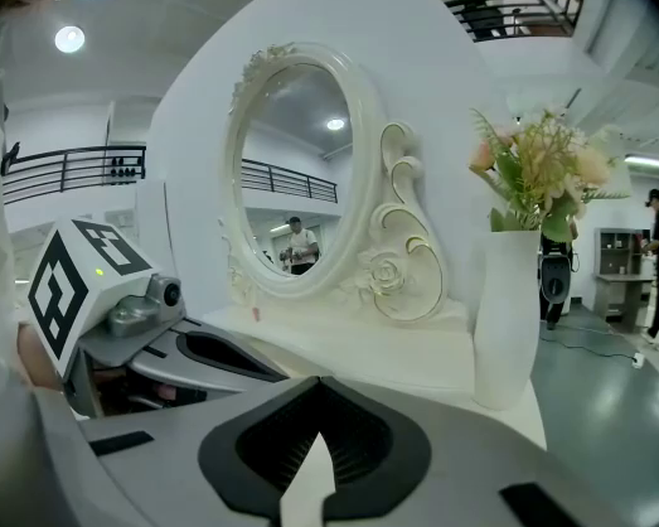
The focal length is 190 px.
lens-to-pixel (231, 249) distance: 0.594m
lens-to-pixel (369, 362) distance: 0.221m
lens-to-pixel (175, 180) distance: 1.344m
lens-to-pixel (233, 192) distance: 0.590m
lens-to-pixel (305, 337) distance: 0.329m
